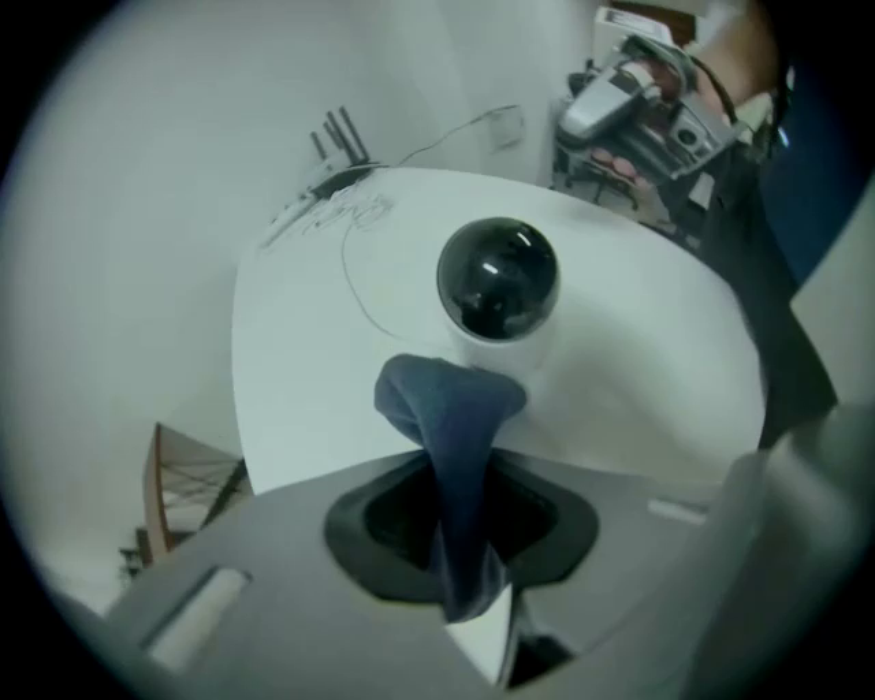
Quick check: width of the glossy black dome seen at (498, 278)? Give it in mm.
54
